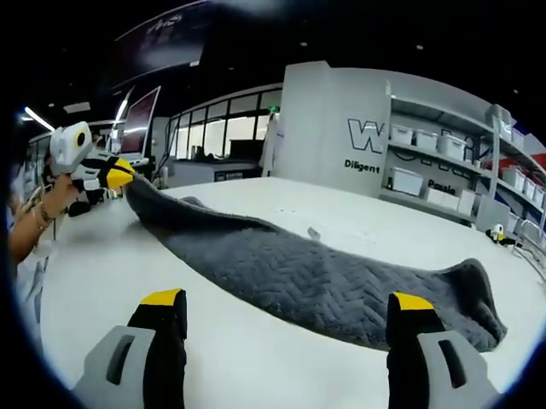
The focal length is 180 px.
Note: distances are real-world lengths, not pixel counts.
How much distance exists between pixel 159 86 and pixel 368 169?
2.554 meters

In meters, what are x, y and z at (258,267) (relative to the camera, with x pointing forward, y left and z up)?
(0.231, 0.033, -0.072)

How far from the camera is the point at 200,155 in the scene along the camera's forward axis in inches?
94.81

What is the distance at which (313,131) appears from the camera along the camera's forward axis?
2538mm

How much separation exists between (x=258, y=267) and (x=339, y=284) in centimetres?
10.6

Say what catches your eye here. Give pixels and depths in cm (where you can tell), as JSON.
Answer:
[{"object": "long dark grey quilted towel", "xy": [315, 285], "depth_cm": 20.2}, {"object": "broad white table", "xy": [111, 281]}]

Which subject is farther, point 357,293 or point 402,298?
point 357,293

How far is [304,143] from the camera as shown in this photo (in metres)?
2.633

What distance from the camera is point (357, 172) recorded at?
7.947ft

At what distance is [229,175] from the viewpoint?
2.397 meters

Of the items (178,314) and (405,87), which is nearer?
(178,314)

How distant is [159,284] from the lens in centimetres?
17.1

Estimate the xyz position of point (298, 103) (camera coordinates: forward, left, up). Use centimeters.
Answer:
(250.3, -24.4, 174.6)

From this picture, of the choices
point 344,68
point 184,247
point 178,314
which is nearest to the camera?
point 178,314

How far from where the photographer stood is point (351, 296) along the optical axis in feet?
0.609

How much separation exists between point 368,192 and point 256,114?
2982mm

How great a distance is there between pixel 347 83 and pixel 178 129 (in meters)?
5.829

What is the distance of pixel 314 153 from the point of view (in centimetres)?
262.7
